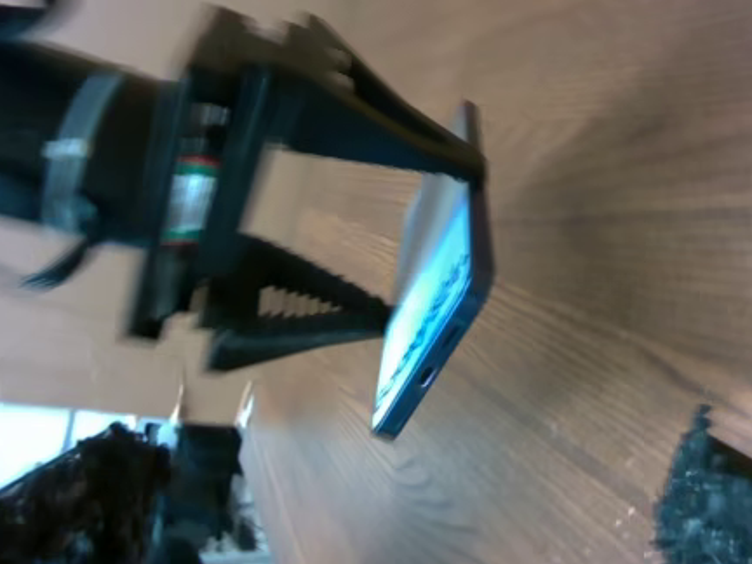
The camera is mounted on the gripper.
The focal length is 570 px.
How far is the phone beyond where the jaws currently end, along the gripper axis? Around 10.4 centimetres
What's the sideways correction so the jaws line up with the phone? 1.0 centimetres right
